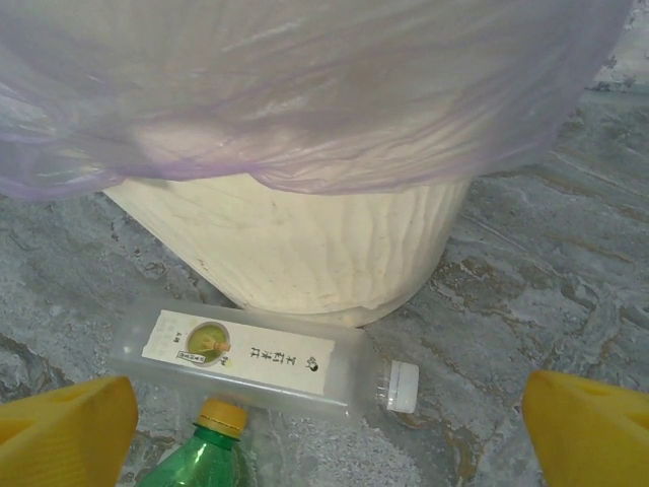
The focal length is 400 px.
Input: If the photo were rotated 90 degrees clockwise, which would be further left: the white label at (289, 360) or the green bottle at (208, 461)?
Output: the green bottle
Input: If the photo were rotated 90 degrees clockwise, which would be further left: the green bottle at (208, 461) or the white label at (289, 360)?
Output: the green bottle
